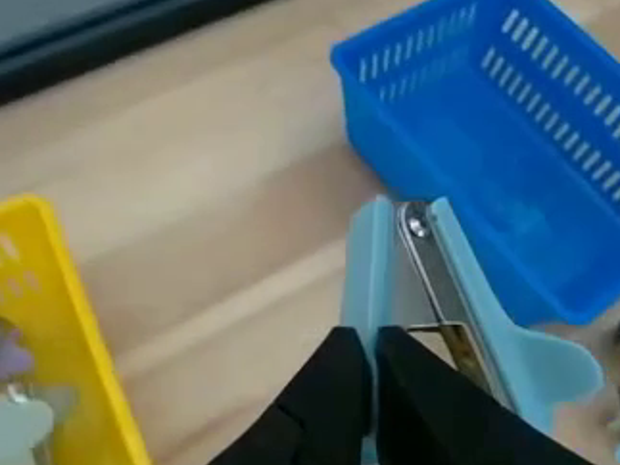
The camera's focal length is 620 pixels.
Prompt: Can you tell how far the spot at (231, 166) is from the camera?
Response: Approximately 306 mm

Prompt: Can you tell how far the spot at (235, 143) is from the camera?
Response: Approximately 313 mm

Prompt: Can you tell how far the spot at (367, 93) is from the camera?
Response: Approximately 263 mm

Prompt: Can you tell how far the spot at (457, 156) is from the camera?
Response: Approximately 319 mm

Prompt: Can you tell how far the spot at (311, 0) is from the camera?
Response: Approximately 362 mm

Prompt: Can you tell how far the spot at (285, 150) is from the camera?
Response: Approximately 313 mm

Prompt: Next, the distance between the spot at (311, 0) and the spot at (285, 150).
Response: Approximately 106 mm

